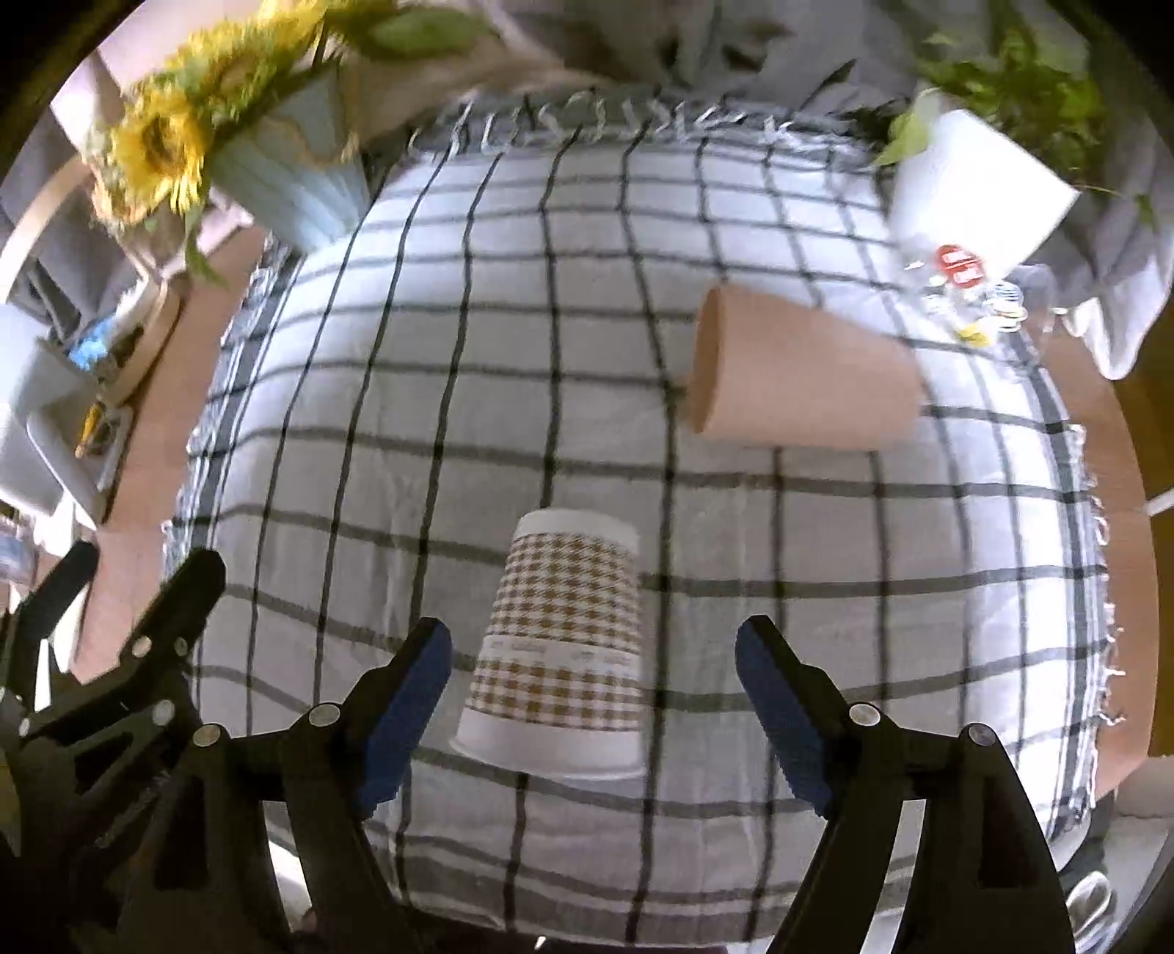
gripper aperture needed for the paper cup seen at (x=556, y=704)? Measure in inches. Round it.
2 in
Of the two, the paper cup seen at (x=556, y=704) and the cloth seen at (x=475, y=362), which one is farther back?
the cloth
